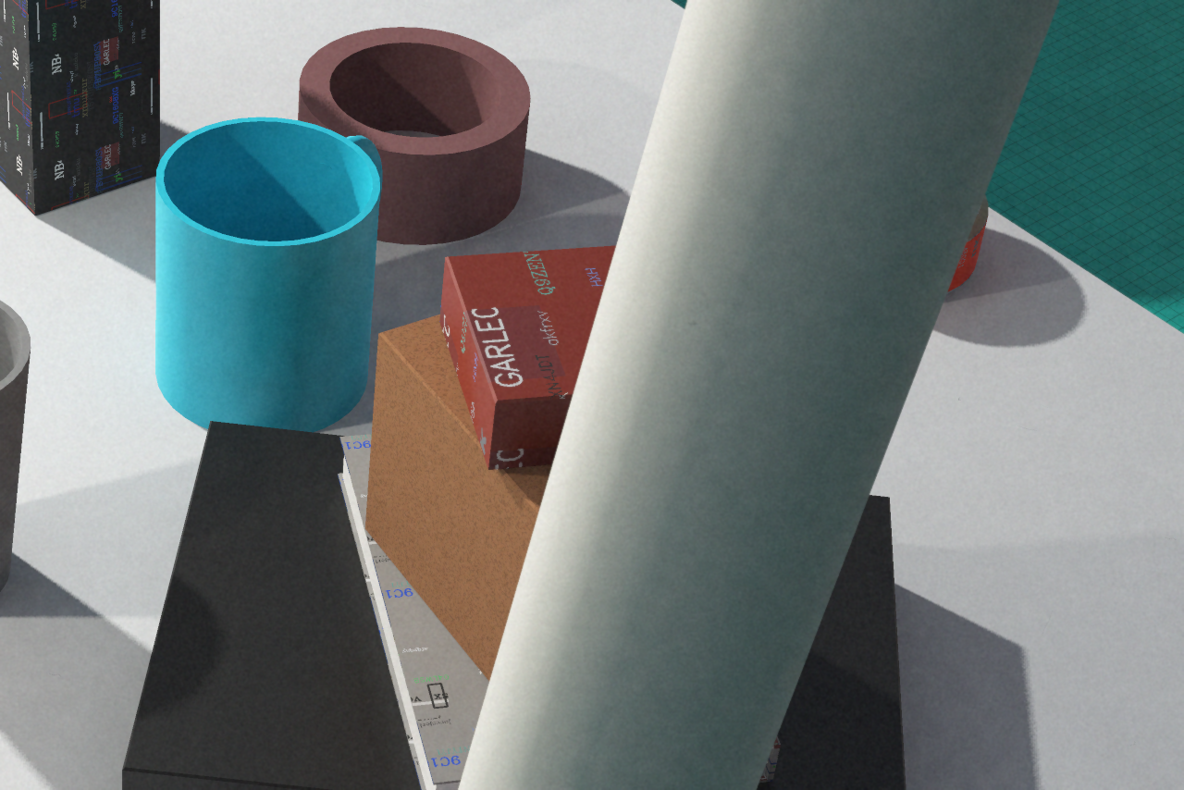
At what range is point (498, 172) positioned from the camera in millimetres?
1168

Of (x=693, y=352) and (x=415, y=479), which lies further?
(x=415, y=479)

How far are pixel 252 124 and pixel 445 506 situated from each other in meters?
0.251

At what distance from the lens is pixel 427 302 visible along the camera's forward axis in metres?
1.139

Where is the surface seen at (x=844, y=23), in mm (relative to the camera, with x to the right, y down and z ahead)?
(43, -63, 451)

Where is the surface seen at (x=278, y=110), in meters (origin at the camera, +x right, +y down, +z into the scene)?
(-0.146, -0.132, 1.240)

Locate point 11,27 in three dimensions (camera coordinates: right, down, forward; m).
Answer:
(-0.242, -0.153, 1.109)

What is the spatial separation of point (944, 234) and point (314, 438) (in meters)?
0.547

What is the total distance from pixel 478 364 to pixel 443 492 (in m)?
0.060

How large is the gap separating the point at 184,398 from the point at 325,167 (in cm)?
10.8

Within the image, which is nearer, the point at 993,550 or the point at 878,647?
the point at 878,647

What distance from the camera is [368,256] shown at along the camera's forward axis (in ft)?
3.405

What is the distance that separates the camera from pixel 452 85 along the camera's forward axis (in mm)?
1218

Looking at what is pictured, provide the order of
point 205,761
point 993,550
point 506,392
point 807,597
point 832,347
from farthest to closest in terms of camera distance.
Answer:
1. point 993,550
2. point 205,761
3. point 506,392
4. point 807,597
5. point 832,347

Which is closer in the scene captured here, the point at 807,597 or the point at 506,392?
the point at 807,597

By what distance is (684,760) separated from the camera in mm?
552

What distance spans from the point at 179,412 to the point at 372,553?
6.68 inches

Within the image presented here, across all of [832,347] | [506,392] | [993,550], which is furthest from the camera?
[993,550]

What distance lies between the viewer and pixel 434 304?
44.84 inches

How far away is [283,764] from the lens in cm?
87.5

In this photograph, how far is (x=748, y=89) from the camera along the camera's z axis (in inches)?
18.34

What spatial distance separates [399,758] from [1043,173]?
169.5 cm

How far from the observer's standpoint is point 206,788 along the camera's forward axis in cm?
87.1
